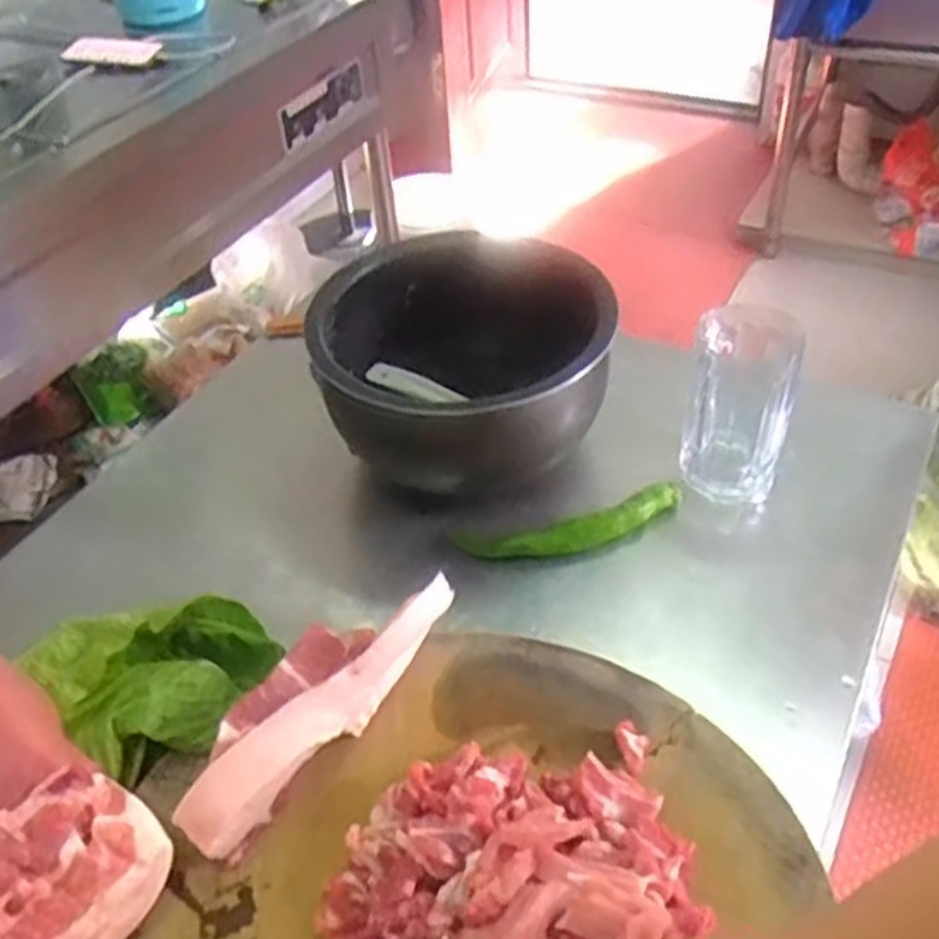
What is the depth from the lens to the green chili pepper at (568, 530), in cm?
69.4
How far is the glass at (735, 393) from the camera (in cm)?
71.5
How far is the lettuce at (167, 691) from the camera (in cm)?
55.2
